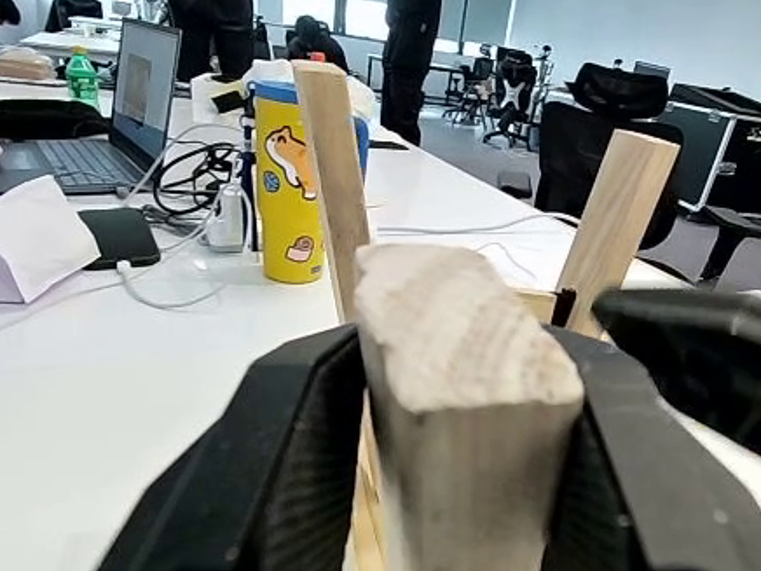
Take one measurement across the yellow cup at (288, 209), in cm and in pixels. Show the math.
True size ≈ 21.2 cm
Edge pixels: (279, 83), (294, 283)
Size in the image = sqrt((294 - 279)^2 + (283 - 83)^2) = 201 px
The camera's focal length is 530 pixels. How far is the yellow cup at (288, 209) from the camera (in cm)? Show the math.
Depth = focal length * true size / size in the image = 530 * 21.2 / 201 = 55.9 cm
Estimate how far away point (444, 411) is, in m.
0.064
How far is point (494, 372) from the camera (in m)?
0.070
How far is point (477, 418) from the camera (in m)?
0.065
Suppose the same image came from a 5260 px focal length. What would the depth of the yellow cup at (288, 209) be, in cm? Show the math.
Depth = focal length * true size / size in the image = 5260 * 21.2 / 201 = 554.8 cm
